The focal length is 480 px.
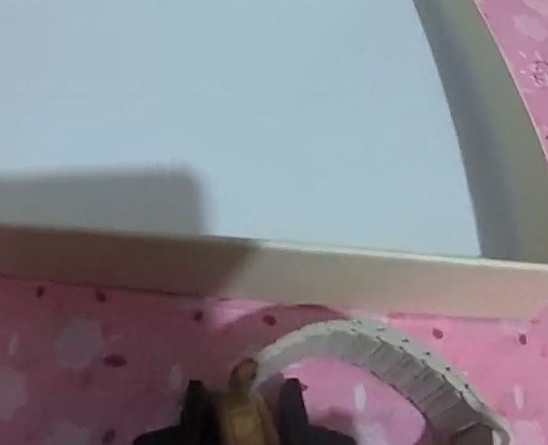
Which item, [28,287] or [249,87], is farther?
[249,87]

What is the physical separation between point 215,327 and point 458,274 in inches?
2.79

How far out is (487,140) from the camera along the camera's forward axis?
0.179 meters

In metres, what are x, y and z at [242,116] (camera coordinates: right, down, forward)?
(-0.012, -0.043, 0.190)

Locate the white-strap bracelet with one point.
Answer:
(405, 373)

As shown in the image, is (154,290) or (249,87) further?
(249,87)

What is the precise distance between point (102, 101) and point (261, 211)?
88 millimetres

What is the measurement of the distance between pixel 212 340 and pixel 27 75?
0.160 metres

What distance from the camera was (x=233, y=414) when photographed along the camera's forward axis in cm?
9.8

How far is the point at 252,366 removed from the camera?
112 millimetres

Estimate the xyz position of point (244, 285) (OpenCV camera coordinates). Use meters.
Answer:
(-0.008, 0.018, 0.136)

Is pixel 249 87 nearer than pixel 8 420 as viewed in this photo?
No

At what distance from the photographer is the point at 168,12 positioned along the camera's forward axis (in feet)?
0.774

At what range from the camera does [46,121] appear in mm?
185

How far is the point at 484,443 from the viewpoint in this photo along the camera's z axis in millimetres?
106

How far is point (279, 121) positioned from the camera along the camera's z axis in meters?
0.190

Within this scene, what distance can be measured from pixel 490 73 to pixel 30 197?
189 mm

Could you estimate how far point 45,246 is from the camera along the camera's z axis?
0.411 feet
